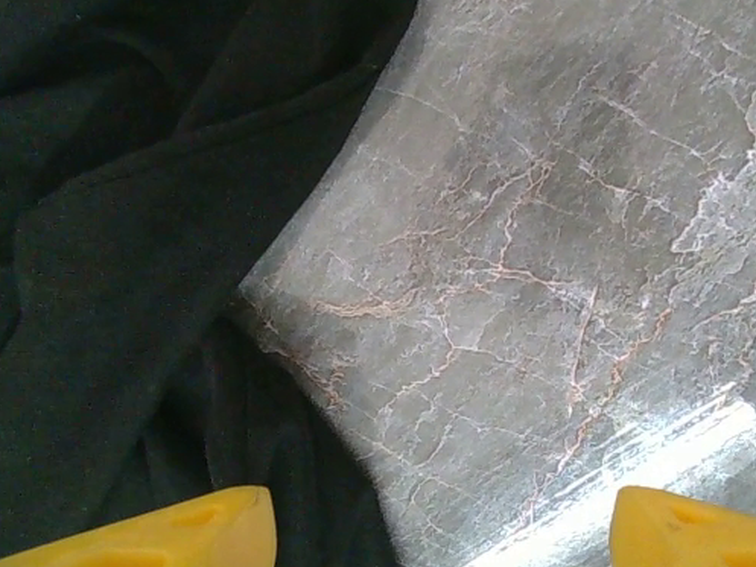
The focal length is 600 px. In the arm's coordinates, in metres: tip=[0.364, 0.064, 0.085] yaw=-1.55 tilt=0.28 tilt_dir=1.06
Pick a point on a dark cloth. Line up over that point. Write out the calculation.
Dark cloth: pixel (157, 88)
Going straight down, the gripper lands at: (503, 345)
Gap right in the picture: about -0.088 m
Gap up in the picture: about 0.064 m
Picture right, in the arm's axes = (cos(yaw), sin(yaw)) = (cos(-1.55), sin(-1.55)) = (0.021, -1.000)
Picture up, in the arm's axes = (-sin(yaw), cos(yaw)) = (1.000, 0.021)
Move = gap right * picture right + gap up * picture up = -0.088 * (0.021, -1.000) + 0.064 * (1.000, 0.021) = (0.062, 0.089) m
New position = tip + move = (0.364, 0.064) + (0.062, 0.089) = (0.426, 0.153) m
Length of the move = sqrt(0.062^2 + 0.089^2) = 0.108 m
Lined up before the move (within 0.02 m)? 0.108 >= 0.02, so no
